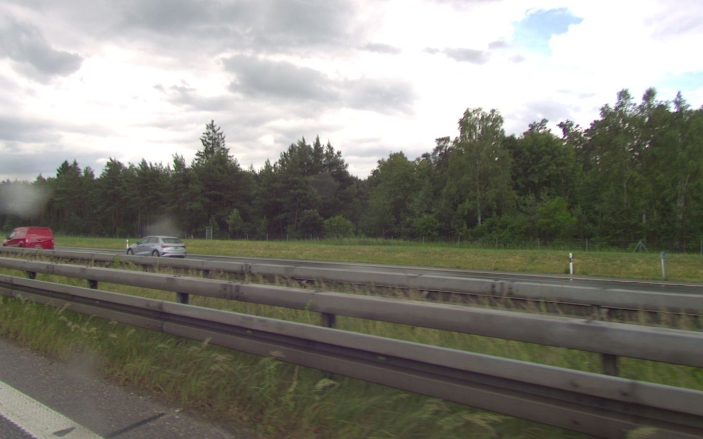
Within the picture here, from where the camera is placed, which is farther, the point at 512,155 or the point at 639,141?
the point at 512,155

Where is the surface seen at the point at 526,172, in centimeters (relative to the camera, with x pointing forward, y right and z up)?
(6382, 2090, 554)

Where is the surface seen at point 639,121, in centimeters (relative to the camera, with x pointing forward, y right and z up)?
(4505, 2387, 802)

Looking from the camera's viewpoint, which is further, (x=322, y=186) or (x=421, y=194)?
(x=322, y=186)

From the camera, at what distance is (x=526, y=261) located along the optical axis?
35007 millimetres

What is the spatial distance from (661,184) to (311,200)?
35713mm

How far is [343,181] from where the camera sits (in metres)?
70.3

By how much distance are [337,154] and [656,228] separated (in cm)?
4006

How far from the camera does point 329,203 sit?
64.6 metres

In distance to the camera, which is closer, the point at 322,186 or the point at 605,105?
the point at 605,105

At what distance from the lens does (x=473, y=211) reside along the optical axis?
53.1 metres

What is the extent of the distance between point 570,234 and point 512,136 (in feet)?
59.8

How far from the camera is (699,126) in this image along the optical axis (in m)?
41.0

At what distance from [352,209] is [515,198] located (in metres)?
23.7

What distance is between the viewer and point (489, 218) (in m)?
55.4

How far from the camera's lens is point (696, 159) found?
1662 inches

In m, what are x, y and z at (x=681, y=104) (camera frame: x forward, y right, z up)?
(43.08, 25.91, 8.86)

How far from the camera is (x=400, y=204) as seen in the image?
71153 millimetres

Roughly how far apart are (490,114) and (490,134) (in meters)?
2.04

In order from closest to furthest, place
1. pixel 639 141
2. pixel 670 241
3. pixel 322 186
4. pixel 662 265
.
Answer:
pixel 662 265, pixel 670 241, pixel 639 141, pixel 322 186

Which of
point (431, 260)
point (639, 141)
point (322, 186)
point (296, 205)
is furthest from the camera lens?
point (322, 186)

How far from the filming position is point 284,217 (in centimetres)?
6449

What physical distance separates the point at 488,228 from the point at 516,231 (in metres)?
3.10
